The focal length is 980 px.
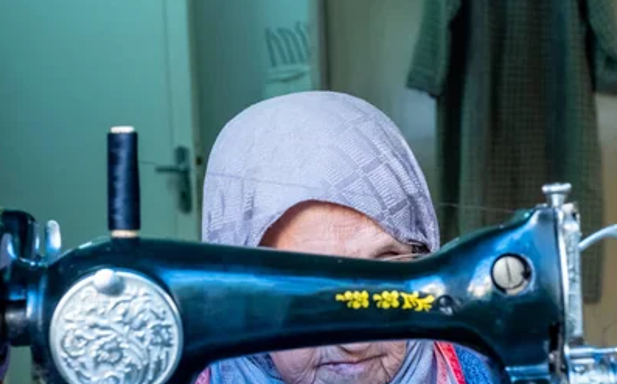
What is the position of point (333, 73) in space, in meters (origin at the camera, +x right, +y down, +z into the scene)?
(0.07, -0.32, 2.68)

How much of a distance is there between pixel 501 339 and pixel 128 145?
335 mm

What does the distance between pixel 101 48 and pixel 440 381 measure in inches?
81.5

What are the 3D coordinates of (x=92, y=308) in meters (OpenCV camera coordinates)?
(-0.17, 0.09, 0.75)

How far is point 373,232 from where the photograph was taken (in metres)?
1.06

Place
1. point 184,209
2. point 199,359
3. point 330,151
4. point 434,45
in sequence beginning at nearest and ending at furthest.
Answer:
point 199,359
point 330,151
point 434,45
point 184,209

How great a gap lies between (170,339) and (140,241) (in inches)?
3.2

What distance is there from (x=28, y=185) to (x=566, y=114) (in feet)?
5.40

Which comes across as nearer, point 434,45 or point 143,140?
point 434,45

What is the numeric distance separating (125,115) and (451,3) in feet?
3.61

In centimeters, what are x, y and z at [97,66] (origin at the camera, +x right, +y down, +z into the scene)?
(-65, -39, 301)

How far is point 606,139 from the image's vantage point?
263 centimetres

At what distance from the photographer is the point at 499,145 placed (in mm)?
2450

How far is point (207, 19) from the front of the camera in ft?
10.5

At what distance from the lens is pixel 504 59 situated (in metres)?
2.44

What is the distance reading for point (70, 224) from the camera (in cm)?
289

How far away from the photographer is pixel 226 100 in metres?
3.17

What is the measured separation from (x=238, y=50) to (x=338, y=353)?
7.28ft

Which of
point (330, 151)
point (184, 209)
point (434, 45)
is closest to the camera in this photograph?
point (330, 151)

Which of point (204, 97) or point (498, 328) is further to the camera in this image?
point (204, 97)

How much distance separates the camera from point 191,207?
9.72ft

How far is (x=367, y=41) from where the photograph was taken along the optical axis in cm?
268

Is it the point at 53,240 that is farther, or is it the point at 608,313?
the point at 608,313
